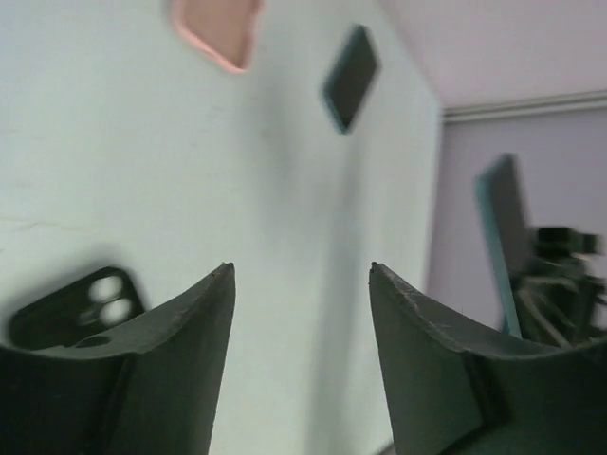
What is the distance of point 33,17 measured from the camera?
0.642 feet

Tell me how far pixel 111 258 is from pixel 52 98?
100mm

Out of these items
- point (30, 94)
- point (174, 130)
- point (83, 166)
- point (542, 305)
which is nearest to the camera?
point (30, 94)

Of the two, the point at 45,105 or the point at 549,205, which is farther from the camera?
the point at 549,205

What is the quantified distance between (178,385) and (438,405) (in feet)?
0.184

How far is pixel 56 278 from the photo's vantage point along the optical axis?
21.4cm

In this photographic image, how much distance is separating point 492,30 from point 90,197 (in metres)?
0.598

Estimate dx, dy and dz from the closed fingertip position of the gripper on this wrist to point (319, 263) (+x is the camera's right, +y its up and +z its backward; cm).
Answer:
(2.0, -2.5, -29.5)

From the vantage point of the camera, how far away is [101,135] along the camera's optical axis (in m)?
0.229

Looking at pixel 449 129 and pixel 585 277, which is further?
pixel 449 129

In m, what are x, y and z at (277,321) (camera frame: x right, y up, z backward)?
(-0.027, -0.099, -0.388)

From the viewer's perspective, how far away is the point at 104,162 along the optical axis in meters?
0.232

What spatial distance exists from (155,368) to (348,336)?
479 mm

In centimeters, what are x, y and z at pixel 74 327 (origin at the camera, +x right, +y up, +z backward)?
(-13.7, -6.0, -22.0)

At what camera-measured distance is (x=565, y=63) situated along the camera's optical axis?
0.605m

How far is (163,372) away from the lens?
74mm

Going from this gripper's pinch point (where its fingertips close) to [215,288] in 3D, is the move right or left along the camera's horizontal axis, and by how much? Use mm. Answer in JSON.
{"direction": "left", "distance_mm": 26}

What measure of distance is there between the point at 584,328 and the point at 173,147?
37.1 cm

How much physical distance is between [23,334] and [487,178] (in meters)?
0.305

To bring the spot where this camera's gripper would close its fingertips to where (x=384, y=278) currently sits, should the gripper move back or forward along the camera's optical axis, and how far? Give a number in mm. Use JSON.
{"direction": "back", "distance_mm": 22}

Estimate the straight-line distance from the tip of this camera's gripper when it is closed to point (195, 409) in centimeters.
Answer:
6.7

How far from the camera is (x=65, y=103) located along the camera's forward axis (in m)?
0.212

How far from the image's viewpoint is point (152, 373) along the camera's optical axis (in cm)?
6.9

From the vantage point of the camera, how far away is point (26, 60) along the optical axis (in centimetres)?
19.5

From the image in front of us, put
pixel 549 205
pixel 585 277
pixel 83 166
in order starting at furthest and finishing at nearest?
pixel 549 205 → pixel 585 277 → pixel 83 166

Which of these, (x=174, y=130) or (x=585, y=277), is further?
(x=585, y=277)

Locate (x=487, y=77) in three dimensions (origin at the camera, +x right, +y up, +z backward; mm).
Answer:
(343, 278, -682)
